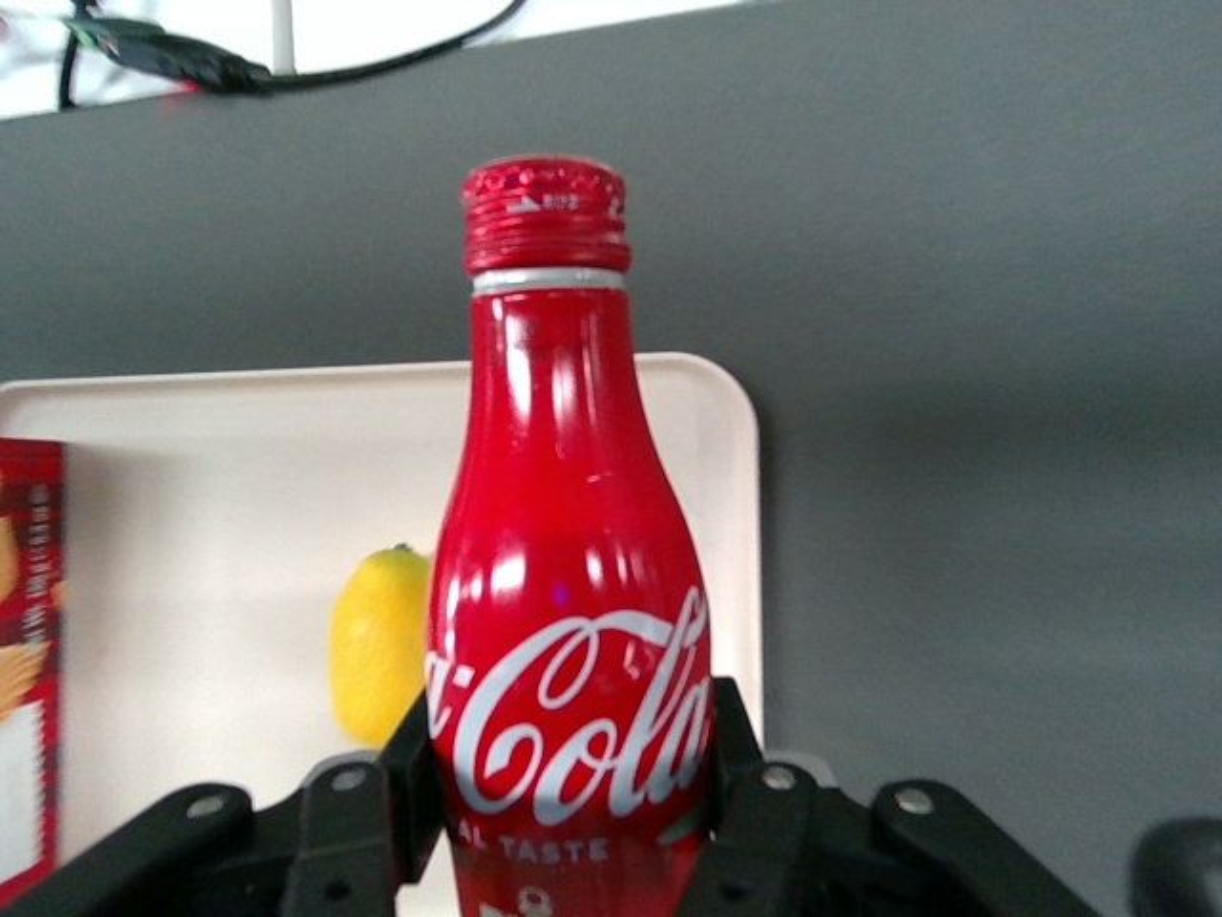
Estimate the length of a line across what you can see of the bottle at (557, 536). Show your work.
Actual size ~ 4.0 cm
Endpoints: (440, 536), (690, 536)
Size in the image = 690 - 440 = 250 px
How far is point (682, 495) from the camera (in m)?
0.310
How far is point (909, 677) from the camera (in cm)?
29.4
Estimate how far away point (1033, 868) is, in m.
0.085
